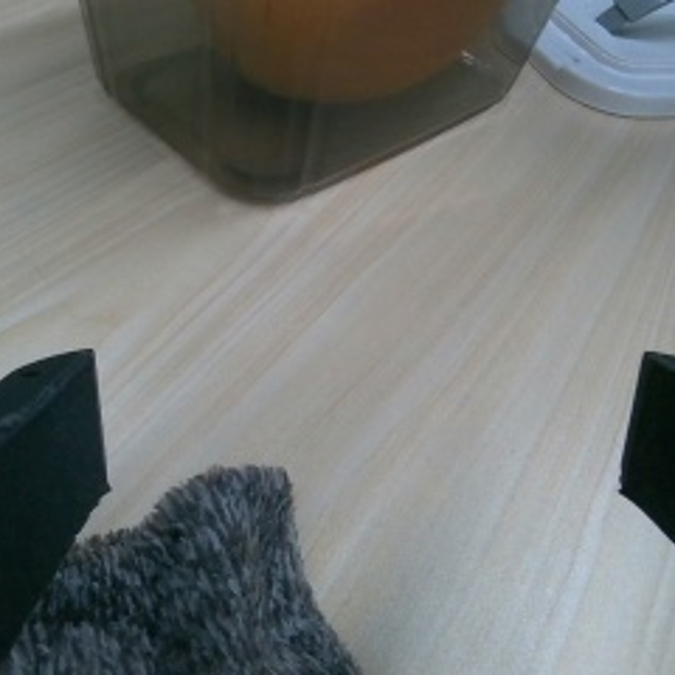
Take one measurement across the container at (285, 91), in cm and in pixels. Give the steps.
Actual span ≈ 18.5 cm
Edge pixels: (119, 101), (493, 101)
Span in pixels = 493 − 119 = 374 px
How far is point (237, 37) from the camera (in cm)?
19.8
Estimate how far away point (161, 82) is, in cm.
24.0
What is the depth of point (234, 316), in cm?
21.0
